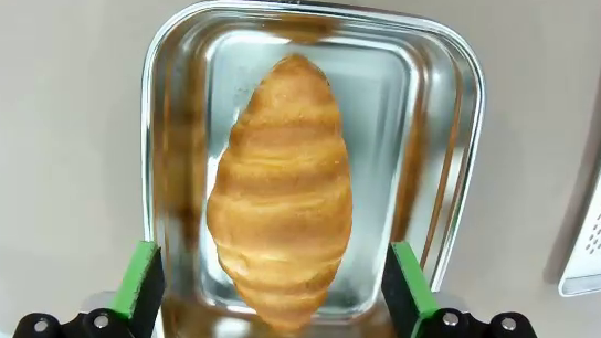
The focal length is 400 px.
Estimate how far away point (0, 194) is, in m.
0.220
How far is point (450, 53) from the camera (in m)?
0.143
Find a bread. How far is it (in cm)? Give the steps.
Location: (280, 202)
Edge pixels: (218, 172), (352, 210)
Apparent size = √((352 − 218)² + (210 − 172)²) = 139 px
Actual size ≈ 6.2 cm
Distance from the camera = focal length × actual size / apparent size = 400 × 6.2 / 139 = 17.8 cm
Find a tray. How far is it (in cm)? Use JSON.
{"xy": [406, 77], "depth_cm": 18.2}
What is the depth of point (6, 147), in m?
0.209
